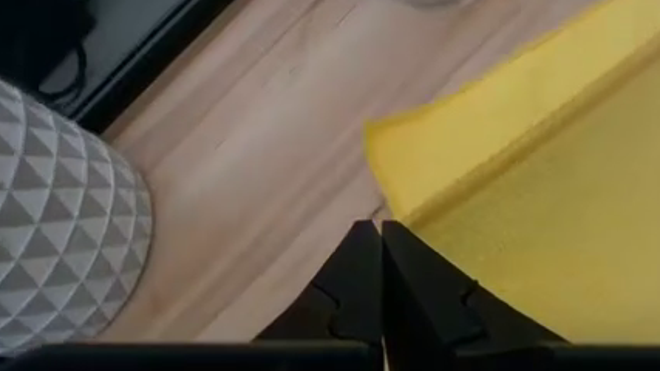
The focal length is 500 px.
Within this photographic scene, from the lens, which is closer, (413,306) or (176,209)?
(413,306)

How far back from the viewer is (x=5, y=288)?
0.228 meters

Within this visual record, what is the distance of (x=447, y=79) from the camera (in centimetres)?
25.4

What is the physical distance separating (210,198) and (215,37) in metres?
0.128

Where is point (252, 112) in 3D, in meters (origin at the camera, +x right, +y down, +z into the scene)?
(-0.047, -0.045, 0.304)

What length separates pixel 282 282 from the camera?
0.246 meters

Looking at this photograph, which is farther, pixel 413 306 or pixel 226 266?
pixel 226 266

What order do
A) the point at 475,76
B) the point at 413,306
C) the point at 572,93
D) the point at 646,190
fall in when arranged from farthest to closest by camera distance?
the point at 475,76
the point at 572,93
the point at 646,190
the point at 413,306

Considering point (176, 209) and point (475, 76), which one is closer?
point (475, 76)

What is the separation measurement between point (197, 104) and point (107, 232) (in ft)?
0.355

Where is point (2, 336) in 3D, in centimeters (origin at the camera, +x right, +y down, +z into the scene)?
(-16.1, 7.4, 25.0)

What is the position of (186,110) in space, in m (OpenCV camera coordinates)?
(-0.095, -0.050, 0.330)

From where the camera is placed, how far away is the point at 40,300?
24.4 cm

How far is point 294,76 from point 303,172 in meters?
0.068

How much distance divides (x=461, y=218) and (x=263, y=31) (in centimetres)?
19.1

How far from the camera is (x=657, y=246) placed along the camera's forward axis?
18.5 centimetres

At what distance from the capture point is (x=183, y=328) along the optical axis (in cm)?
26.0

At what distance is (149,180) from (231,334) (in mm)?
121

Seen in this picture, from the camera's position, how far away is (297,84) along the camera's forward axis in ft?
0.977

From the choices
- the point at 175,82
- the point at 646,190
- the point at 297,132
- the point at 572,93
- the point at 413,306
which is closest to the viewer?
the point at 413,306

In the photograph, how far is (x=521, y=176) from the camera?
218 millimetres

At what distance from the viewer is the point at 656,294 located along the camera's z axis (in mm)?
179

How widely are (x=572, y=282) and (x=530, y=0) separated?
146mm
